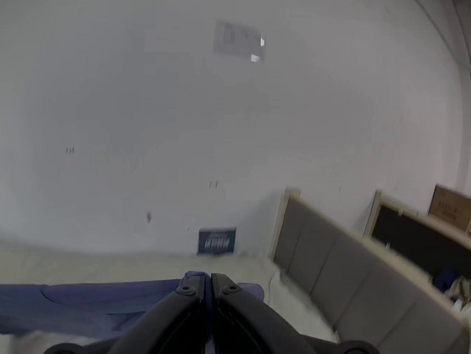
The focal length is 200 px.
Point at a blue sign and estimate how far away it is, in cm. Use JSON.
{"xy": [214, 242], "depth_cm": 91.8}
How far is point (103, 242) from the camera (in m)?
0.81
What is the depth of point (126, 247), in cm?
83.9
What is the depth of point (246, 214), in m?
0.91
